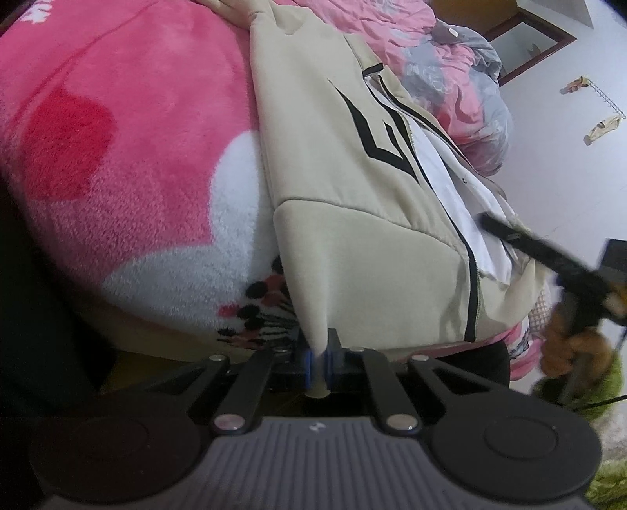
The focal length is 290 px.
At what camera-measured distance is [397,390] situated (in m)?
0.072

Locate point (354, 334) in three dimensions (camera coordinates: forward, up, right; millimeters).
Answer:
(147, -33, 20)

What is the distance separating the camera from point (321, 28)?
32.4 cm

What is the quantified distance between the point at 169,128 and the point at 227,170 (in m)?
0.035

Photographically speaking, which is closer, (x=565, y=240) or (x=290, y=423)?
(x=290, y=423)

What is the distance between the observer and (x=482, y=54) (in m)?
0.699

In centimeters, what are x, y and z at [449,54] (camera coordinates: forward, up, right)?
(69.0, 70.1, 44.0)

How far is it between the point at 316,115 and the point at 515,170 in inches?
73.26

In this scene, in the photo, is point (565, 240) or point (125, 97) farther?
point (565, 240)

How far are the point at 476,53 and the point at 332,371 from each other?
1142 millimetres

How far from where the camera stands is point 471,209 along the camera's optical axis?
1.471 feet

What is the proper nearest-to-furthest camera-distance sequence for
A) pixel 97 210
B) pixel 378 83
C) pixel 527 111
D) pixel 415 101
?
pixel 97 210, pixel 378 83, pixel 415 101, pixel 527 111

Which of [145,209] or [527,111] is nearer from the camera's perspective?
[145,209]

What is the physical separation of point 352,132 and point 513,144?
1.949 meters

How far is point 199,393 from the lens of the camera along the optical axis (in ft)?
0.228

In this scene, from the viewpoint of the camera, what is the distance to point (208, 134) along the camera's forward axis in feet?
0.400

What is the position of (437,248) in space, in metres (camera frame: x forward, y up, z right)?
(0.221, 0.016, 0.099)

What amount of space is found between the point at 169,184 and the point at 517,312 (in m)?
0.434

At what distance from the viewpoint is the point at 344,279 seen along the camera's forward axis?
0.483 feet

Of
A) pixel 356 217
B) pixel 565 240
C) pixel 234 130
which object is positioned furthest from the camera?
pixel 565 240

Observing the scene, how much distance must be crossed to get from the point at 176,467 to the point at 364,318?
12.2 centimetres

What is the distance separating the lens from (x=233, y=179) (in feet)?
0.412

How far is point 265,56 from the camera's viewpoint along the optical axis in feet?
0.558
